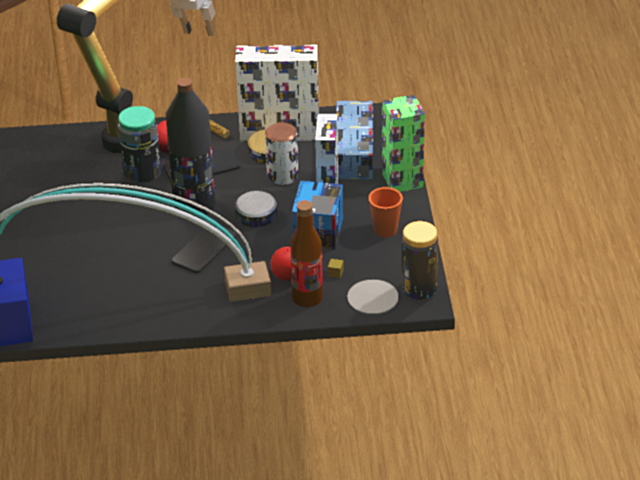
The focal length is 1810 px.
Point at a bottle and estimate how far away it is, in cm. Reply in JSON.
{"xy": [306, 259], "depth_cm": 345.2}
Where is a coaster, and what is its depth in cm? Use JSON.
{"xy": [372, 297], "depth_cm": 354.2}
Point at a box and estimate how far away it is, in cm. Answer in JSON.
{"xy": [403, 143], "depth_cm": 372.5}
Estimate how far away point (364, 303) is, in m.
3.53
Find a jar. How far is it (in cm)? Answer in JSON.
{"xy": [139, 144], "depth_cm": 377.2}
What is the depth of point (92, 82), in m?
5.19
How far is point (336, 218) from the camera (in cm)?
363.7
